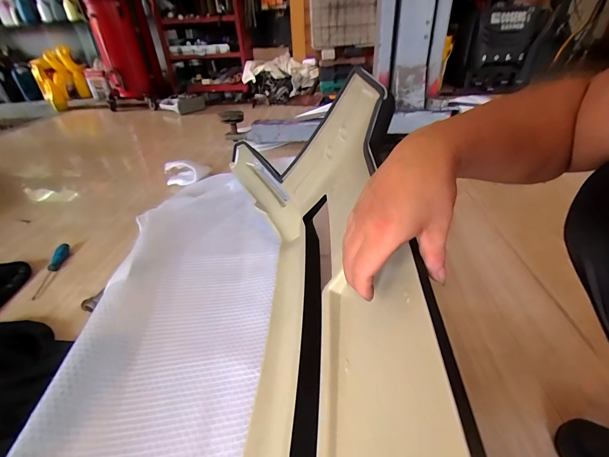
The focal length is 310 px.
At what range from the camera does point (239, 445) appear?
1.476 ft

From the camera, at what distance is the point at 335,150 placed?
62.4 centimetres

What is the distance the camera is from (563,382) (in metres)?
0.499

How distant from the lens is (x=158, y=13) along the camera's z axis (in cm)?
206.9

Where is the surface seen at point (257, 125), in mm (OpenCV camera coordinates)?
(-223, -488, 1460)

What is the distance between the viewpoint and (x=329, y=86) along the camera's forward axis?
2375 mm

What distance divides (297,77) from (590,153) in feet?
8.450

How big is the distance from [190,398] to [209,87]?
2.409 meters

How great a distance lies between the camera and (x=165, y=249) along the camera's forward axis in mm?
756

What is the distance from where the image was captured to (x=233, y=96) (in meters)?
2.527

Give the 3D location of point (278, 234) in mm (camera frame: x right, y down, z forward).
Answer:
(-71, 15, 853)

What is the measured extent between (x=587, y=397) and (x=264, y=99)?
2430 millimetres

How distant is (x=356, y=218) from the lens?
0.917ft

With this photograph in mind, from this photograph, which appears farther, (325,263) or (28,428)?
(325,263)

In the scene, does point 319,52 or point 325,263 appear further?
point 319,52

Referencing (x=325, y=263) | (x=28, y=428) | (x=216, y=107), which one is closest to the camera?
(x=28, y=428)

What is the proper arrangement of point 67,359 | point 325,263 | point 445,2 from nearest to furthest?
point 67,359 < point 325,263 < point 445,2

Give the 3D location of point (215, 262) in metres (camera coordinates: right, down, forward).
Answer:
(-0.225, 0.086, 0.777)

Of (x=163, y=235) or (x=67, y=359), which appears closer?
(x=67, y=359)

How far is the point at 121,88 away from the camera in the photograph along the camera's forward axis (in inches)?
90.78

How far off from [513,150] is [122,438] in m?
0.629

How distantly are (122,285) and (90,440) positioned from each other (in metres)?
0.283

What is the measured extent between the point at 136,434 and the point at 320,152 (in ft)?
1.934
